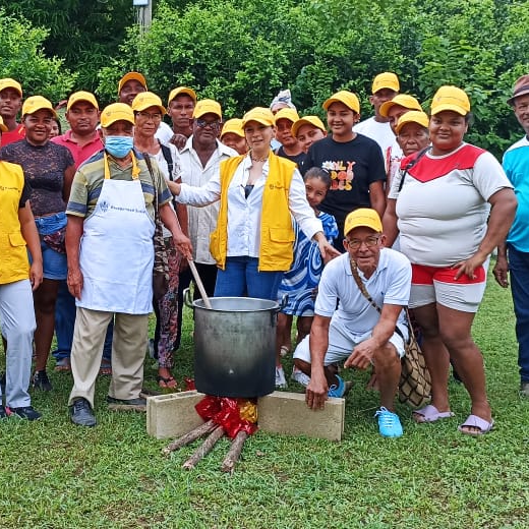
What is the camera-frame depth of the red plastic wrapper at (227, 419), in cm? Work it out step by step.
Opposite edges: (195, 410), (257, 416)
Real size parallel to the image plane ~ 33.5 cm
Size in the image = sqrt((257 - 195)**2 + (416 - 410)**2) = 62 px
Focal length ~ 900 px
Depth = focal length * real size / size in the image = 900 * 33.5 / 62 = 486.3 cm
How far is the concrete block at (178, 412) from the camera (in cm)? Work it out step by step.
Opposite edges: (145, 421), (203, 422)
Real size parallel to the image plane ~ 31.1 cm
Size in the image = sqrt((203 - 145)**2 + (422 - 421)**2) = 58 px
Depth = focal length * real size / size in the image = 900 * 31.1 / 58 = 482.6 cm
